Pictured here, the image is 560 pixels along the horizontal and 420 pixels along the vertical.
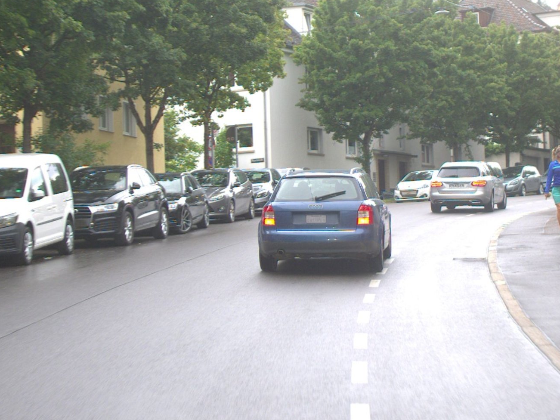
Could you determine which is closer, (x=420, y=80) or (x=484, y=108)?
(x=420, y=80)

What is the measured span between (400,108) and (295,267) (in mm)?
47235

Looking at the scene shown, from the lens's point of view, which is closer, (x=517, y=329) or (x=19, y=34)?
(x=517, y=329)

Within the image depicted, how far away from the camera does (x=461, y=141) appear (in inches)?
2964

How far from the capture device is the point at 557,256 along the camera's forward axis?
2202cm

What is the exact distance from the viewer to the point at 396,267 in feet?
70.0

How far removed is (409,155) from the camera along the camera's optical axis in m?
76.5

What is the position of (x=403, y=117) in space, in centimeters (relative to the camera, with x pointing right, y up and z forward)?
(562, 419, 6733)

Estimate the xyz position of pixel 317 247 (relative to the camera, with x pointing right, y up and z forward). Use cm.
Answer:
(48, -49, 1939)

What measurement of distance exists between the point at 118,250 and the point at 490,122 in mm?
53433

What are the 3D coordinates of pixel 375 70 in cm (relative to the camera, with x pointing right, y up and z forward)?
(412, 595, 6338)

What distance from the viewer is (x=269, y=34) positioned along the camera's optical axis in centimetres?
4366

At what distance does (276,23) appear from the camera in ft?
132

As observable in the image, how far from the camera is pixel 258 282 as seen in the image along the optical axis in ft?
61.8

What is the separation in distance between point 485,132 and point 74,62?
4284 cm

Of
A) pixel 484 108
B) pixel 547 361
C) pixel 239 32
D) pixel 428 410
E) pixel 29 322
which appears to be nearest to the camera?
pixel 428 410

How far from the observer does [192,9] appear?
41.1 m

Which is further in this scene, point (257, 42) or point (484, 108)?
point (484, 108)

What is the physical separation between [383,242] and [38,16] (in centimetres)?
1427

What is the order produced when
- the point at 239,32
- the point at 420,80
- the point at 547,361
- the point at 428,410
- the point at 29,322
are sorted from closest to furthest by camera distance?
the point at 428,410
the point at 547,361
the point at 29,322
the point at 239,32
the point at 420,80

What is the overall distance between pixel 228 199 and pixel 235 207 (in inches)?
12.9

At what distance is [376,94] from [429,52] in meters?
3.21

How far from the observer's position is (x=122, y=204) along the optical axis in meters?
28.4
